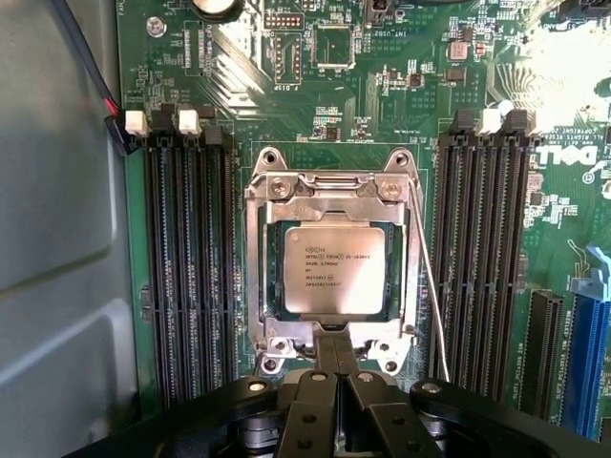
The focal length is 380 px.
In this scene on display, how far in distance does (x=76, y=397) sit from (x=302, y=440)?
108 millimetres

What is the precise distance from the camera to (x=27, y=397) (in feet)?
0.366

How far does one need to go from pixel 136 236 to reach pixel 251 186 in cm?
5.6

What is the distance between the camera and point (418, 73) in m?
0.154

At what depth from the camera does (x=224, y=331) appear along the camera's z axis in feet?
0.553

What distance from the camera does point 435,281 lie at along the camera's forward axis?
0.165m

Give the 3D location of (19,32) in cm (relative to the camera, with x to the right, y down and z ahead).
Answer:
(-8.1, -5.7, 10.5)

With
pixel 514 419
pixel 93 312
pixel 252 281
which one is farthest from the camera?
pixel 252 281

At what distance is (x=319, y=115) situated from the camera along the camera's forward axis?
0.157 metres

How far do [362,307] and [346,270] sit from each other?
0.018 m

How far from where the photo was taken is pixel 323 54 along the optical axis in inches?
6.03

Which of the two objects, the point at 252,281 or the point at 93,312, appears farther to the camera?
the point at 252,281

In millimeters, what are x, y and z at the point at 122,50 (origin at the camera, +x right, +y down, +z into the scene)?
(-75, -75, 153)

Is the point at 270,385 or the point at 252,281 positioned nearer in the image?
the point at 270,385

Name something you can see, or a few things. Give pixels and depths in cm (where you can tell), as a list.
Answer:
- thin wire lever (431, 286)
- cpu (334, 271): 15.8 cm
- green motherboard (382, 95): 15.6 cm

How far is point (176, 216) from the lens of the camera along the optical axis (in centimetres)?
16.1

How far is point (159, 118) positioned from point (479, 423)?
13.9 centimetres

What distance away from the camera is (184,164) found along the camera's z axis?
15.7cm
